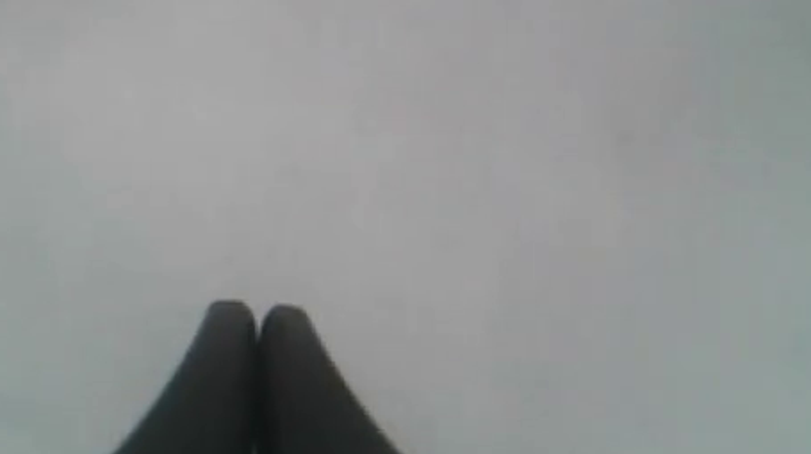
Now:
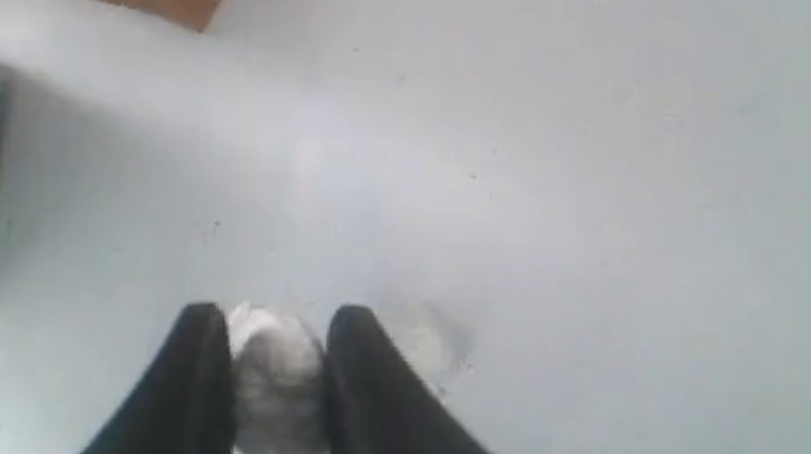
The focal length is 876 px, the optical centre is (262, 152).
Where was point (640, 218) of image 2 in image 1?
[19, 17]
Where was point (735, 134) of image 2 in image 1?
out of view
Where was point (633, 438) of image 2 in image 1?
[44, 227]
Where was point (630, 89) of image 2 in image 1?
out of view
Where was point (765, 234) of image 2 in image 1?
[133, 11]
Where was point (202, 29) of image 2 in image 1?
out of view
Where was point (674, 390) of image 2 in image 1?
[74, 173]
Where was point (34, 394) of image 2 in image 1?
out of view
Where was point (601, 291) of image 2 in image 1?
out of view
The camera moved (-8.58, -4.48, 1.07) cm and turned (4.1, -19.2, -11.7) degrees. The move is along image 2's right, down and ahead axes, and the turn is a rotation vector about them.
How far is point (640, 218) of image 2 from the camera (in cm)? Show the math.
Same point in image 1: (19, 17)
Lens distortion: small
With the camera's turn undone = (19, 17) rotated by (-4.1, 19.2, 11.7) degrees = (342, 69)
Parallax in x = 342 - 640 = -298 px
Pixels from centre = 342 - 262 = 80 px
Depth = (focal length × move right - pixels from centre × move ahead) / parallax = (876 × (-8.58) - 80 × 1.07) / (-298) = (-7516.08 - 85.6) / (-298) = -7601.68 / (-298) = 25.5 cm
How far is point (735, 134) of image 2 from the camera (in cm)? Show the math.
Same point in image 1: out of view, so can't triangulate
Depth by eye ≈ 25.9 cm
